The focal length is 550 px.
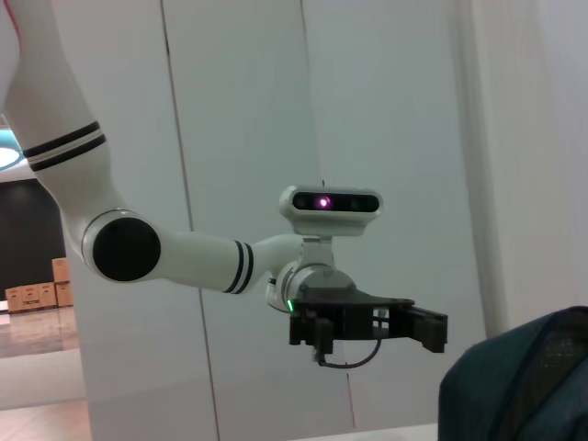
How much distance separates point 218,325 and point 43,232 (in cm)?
276.4

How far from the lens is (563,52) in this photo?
0.88m

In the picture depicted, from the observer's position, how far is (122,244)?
546 millimetres

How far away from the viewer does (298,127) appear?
4.802 feet

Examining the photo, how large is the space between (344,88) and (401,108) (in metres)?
0.15

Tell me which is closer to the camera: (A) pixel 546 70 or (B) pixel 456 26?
(A) pixel 546 70

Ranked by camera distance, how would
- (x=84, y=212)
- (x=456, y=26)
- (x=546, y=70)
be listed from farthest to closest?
(x=456, y=26)
(x=546, y=70)
(x=84, y=212)

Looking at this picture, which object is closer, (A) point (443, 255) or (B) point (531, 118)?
(B) point (531, 118)

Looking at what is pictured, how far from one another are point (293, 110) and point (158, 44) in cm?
39.9

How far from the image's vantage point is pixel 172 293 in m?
1.56

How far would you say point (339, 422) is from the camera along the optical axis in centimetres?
157.5

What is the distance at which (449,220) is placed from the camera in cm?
134.9

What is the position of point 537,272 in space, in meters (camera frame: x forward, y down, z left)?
(1.091, 0.098, -0.462)

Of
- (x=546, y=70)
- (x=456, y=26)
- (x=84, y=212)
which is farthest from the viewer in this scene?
(x=456, y=26)

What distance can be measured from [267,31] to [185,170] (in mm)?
424

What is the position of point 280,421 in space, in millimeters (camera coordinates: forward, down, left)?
(1591, 567, 55)

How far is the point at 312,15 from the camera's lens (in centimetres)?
139.6

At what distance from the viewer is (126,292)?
1566 millimetres

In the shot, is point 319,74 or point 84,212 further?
point 319,74

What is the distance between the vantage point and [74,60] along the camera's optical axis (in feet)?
4.94

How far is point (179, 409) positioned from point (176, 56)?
3.211 ft

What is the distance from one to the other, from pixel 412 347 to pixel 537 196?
22.98 inches

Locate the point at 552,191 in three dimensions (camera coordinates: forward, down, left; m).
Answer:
(0.981, -0.053, -0.441)
